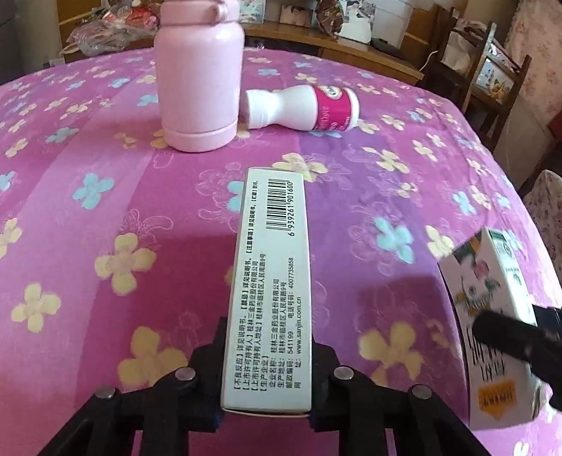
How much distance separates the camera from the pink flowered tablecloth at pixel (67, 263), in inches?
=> 5.0
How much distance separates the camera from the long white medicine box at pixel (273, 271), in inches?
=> 3.5
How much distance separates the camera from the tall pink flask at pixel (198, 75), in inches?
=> 6.2
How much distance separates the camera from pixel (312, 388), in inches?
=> 2.7
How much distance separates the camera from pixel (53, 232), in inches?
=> 5.4
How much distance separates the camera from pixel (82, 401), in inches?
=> 3.2
